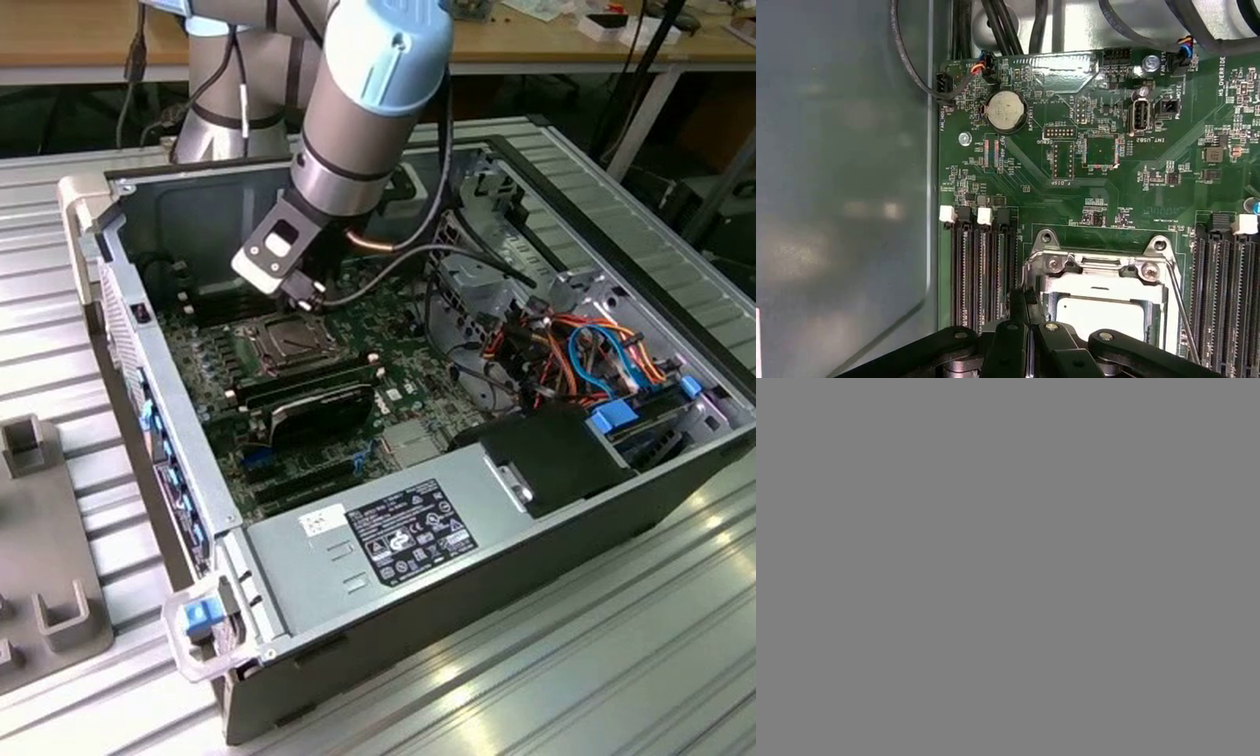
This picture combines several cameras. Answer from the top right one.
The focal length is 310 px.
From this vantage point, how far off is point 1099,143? 6.2 in
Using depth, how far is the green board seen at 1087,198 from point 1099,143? 1.1 in
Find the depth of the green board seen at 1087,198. 6.3 in
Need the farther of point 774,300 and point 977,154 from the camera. point 977,154
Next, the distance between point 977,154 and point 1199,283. 5.0 in
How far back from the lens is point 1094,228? 6.3 in
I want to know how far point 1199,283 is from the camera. 5.8 in
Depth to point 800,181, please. 3.7 in
